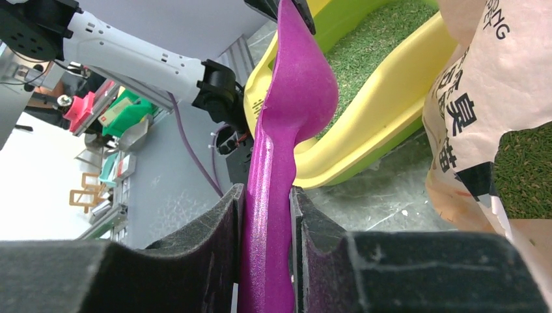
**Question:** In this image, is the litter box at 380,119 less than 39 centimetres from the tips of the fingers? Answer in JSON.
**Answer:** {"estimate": true}

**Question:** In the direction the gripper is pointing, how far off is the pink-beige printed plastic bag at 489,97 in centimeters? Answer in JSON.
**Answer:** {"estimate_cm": 4.0}

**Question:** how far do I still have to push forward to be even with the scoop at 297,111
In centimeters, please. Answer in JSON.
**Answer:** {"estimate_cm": 3.4}

